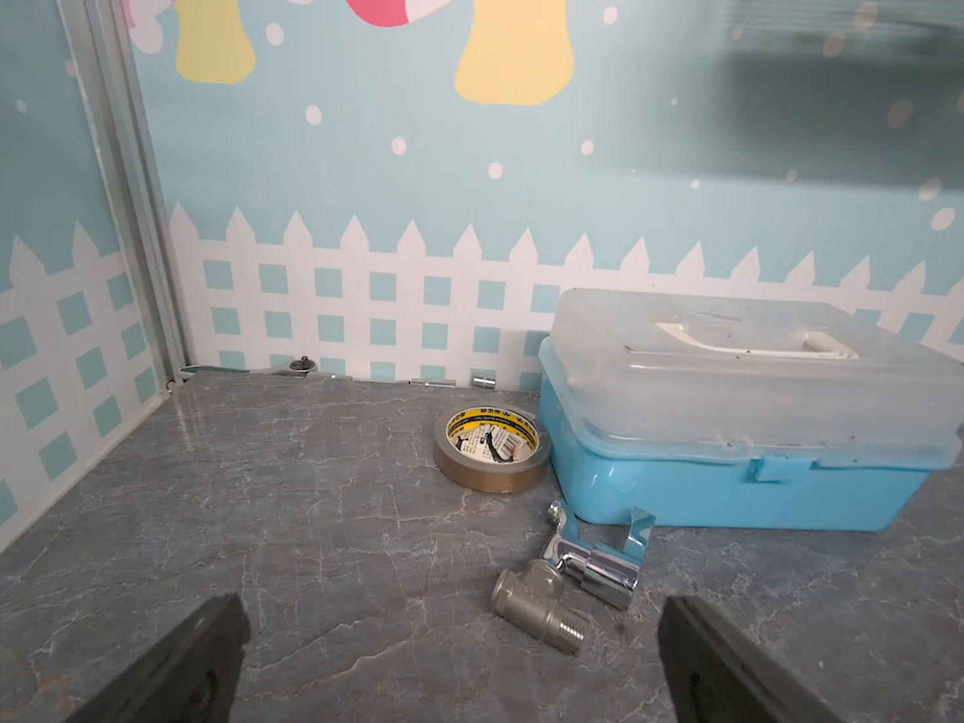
Projected onto the approach axis, the distance from the fingertips to the tape roll @ x=491, y=448 comes to 243 mm.
The forward distance from the fingertips along the approach axis to the light-blue case @ x=746, y=430 is 173 mm.
Seen from the wrist camera, the metal fitting @ x=539, y=609 is offset from the fingertips by 52 mm to the right.
From the hand's current position, the tape roll @ x=491, y=448 is to the right.
Measured left/right from the fingertips, the light-blue case @ x=746, y=430 sits 194 mm to the right.
